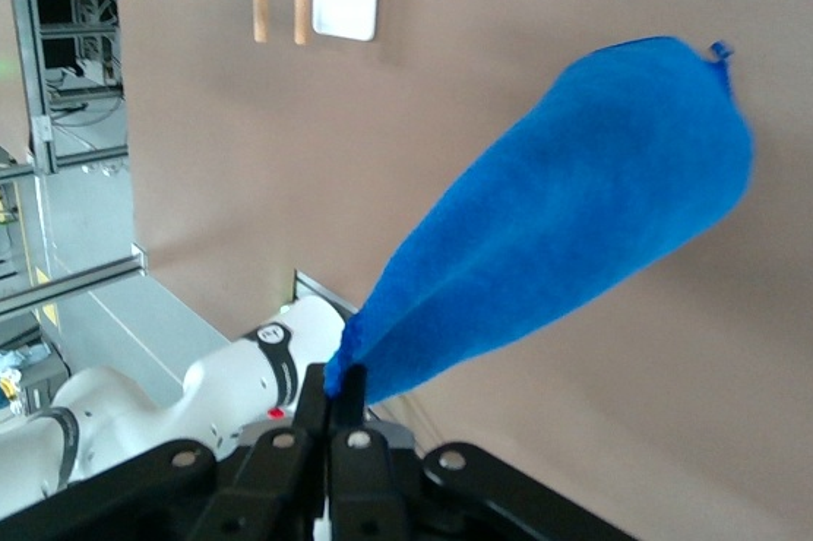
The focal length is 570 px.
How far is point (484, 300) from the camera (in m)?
0.19
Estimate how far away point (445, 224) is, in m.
0.19
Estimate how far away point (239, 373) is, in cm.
75.9
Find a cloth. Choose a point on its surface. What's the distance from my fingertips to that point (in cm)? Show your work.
Where the fingertips would meet: pixel (339, 398), depth ≈ 16.4 cm
Cloth: pixel (630, 157), depth ≈ 25.6 cm
Forward = object depth - fingertip depth = 25.6 - 16.4 = 9.2 cm
Right of the fingertips ≈ 12.6 cm
Down from the fingertips ≈ -7.6 cm
Distance = √(forward² + right² + down²) = √(9.2² + 12.6² + (-7.6)²) = 17.4 cm
